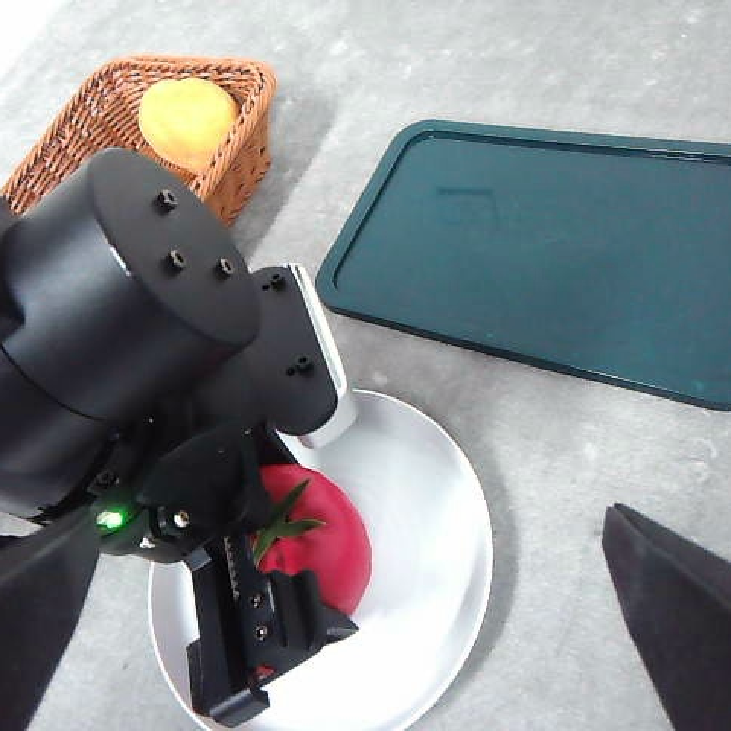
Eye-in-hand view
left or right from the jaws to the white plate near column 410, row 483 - Right
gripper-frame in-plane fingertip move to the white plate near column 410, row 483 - Right: 3.1 cm, down: 11.7 cm
